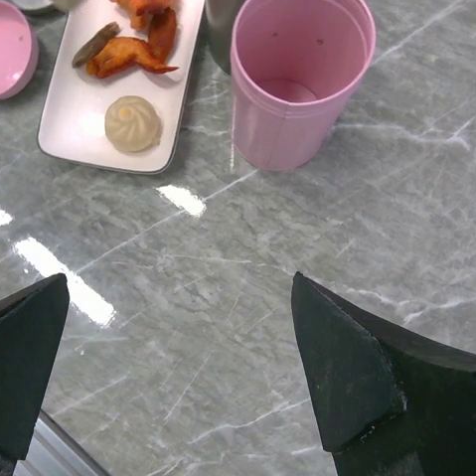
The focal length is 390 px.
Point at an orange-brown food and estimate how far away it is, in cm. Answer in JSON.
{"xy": [162, 29], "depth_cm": 43.8}
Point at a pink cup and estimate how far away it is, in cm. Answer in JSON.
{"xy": [301, 53], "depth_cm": 38.1}
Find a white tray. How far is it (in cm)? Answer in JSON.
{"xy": [79, 97], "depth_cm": 45.0}
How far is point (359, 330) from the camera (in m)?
0.090
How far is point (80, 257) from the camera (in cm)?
43.7
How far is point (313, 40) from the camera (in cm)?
35.6
